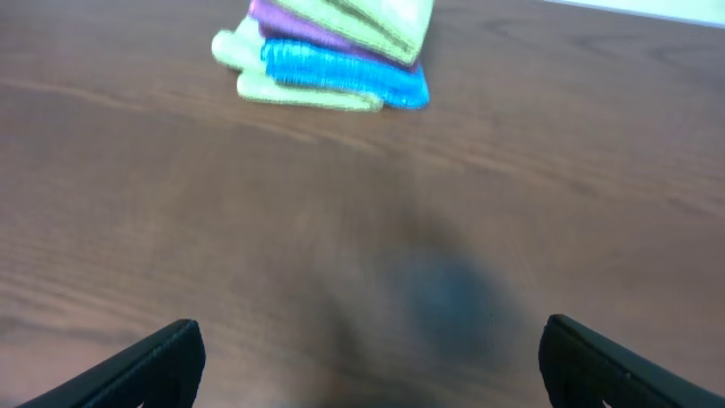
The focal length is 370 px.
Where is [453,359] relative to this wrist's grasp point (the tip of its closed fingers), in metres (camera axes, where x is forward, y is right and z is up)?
(0.131, 0.056, -0.062)

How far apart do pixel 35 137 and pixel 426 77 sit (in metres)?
0.361

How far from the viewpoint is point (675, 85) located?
40.2cm

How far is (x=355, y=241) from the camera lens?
0.270m

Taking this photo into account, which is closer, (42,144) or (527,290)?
(527,290)

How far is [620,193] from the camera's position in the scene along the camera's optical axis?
309 mm

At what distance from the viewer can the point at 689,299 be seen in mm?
257

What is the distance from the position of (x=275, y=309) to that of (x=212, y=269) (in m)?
0.054

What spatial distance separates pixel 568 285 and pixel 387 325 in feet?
0.436

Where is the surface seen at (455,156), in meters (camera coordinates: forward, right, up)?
(0.323, 0.080, 0.042)

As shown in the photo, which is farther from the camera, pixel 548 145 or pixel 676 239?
pixel 548 145

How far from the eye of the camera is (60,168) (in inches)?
11.53

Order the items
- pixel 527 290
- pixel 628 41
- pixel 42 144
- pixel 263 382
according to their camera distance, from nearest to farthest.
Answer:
1. pixel 263 382
2. pixel 527 290
3. pixel 42 144
4. pixel 628 41

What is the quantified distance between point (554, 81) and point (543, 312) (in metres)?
0.267

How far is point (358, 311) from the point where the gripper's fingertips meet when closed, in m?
0.150

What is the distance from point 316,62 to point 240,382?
24.5cm

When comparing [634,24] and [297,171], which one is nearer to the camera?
[297,171]

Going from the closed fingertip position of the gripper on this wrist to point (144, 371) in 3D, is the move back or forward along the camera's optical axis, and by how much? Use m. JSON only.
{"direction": "back", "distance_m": 0.019}

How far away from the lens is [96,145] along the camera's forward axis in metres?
0.308

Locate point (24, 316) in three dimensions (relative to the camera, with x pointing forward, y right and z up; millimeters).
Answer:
(227, -212, -70)

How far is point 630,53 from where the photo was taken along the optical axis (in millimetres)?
435

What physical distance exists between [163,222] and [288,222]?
91mm

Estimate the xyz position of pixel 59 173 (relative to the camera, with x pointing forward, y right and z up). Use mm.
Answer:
(289, -243, 25)

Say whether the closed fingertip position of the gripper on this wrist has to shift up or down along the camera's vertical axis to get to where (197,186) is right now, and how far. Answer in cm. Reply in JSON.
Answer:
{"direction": "up", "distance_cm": 4.8}

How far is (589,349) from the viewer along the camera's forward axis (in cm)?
7.2

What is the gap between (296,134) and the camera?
328 mm

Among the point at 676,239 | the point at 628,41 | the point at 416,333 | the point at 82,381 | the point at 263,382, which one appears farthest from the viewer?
the point at 628,41
